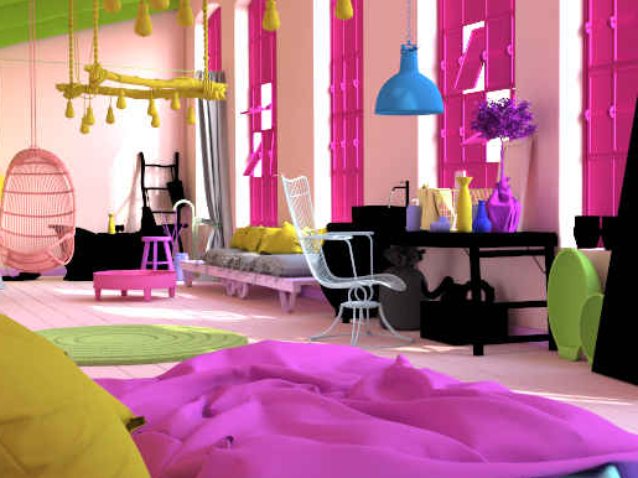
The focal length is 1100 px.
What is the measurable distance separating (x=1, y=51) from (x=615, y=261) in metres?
10.7

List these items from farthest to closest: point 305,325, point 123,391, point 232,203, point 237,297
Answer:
point 232,203 > point 237,297 > point 305,325 > point 123,391

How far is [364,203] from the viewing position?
412 inches

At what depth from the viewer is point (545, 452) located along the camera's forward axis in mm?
3180

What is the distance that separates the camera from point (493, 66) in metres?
8.72

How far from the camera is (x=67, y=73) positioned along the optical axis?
15337 mm

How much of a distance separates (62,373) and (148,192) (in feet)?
44.4

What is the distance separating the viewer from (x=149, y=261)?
47.8 ft

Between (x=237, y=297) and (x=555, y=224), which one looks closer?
(x=555, y=224)

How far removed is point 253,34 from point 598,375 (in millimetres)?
8529

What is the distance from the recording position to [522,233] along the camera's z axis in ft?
24.5

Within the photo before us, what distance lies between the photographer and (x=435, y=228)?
8.05 meters

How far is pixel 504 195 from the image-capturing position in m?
7.61

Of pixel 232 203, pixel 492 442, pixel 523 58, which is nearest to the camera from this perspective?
pixel 492 442

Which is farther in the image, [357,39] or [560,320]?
[357,39]

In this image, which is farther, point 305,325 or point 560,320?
point 305,325

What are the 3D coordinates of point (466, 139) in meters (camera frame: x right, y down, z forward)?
(1.22, -0.83, 9.13)

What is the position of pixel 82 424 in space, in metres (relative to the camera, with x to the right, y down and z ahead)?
(-0.52, 0.41, 2.41)

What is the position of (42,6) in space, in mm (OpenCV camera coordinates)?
(-3290, -2765, 13028)

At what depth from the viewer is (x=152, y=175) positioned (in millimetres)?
15854

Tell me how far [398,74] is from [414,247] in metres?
1.46

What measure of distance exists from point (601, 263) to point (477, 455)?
4.38m

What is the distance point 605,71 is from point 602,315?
5.87ft
